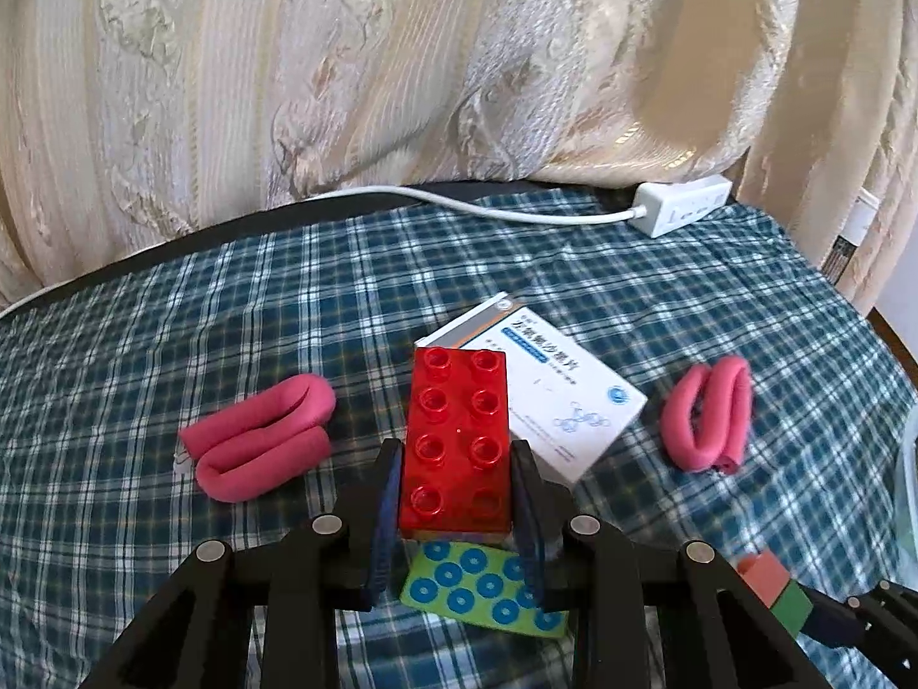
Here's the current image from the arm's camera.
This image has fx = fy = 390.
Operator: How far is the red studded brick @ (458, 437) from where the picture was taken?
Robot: The red studded brick @ (458, 437) appears at a camera distance of 11.4 cm.
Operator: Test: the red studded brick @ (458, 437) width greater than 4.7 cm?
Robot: Nope.
